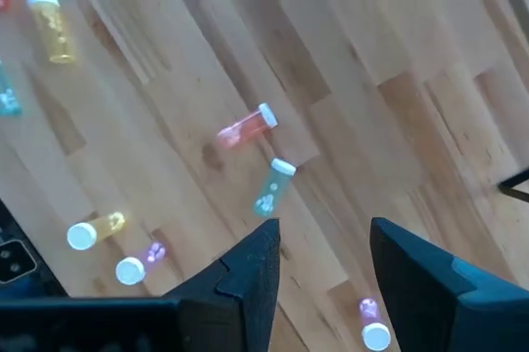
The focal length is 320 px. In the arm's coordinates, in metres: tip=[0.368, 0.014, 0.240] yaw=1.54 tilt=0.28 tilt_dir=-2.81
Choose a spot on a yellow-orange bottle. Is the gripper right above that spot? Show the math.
Yellow-orange bottle: at (57, 45)
Where the gripper would land: (332, 171)
Offset right in the picture ≈ -0.304 m
Offset up in the picture ≈ 0.139 m
Picture right, in the arm's axes = (cos(yaw), sin(yaw)) = (cos(1.54), sin(1.54)) = (0.031, 1.000)
Picture up, in the arm's axes = (-sin(yaw), cos(yaw)) = (-1.000, 0.031)
Move = offset right × picture right + offset up × picture up = -0.304 × (0.031, 1.000) + 0.139 × (-1.000, 0.031) = (-0.148, -0.300) m
Target = tip + move = (0.368, 0.014) + (-0.148, -0.300) = (0.220, -0.286) m
Distance to move = √((-0.148)² + (-0.300)²) = 0.335 m
Lined up (within 0.02 m)? 0.335 ≥ 0.02, so no
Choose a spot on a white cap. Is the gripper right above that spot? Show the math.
White cap: at (81, 231)
Where the gripper would land: (332, 171)
Offset right in the picture ≈ -0.248 m
Offset up in the picture ≈ -0.057 m
Picture right, in the arm's axes = (cos(yaw), sin(yaw)) = (cos(1.54), sin(1.54)) = (0.031, 1.000)
Picture up, in the arm's axes = (-sin(yaw), cos(yaw)) = (-1.000, 0.031)
Move = offset right × picture right + offset up × picture up = -0.248 × (0.031, 1.000) + (-0.057) × (-1.000, 0.031) = (0.049, -0.250) m
Target = tip + move = (0.368, 0.014) + (0.049, -0.250) = (0.417, -0.236) m
Distance to move = √(0.049² + (-0.250)²) = 0.255 m
Lined up (within 0.02 m)? 0.255 ≥ 0.02, so no
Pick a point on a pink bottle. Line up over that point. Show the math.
Pink bottle: at (258, 122)
Where the gripper would land: (332, 171)
Offset right in the picture ≈ -0.083 m
Offset up in the picture ≈ 0.053 m
Picture right, in the arm's axes = (cos(yaw), sin(yaw)) = (cos(1.54), sin(1.54)) = (0.031, 1.000)
Picture up, in the arm's axes = (-sin(yaw), cos(yaw)) = (-1.000, 0.031)
Move = offset right × picture right + offset up × picture up = -0.083 × (0.031, 1.000) + 0.053 × (-1.000, 0.031) = (-0.056, -0.081) m
Target = tip + move = (0.368, 0.014) + (-0.056, -0.081) = (0.312, -0.067) m
Distance to move = √((-0.056)² + (-0.081)²) = 0.098 m
Lined up already (within 0.02 m)? 0.098 ≥ 0.02, so no
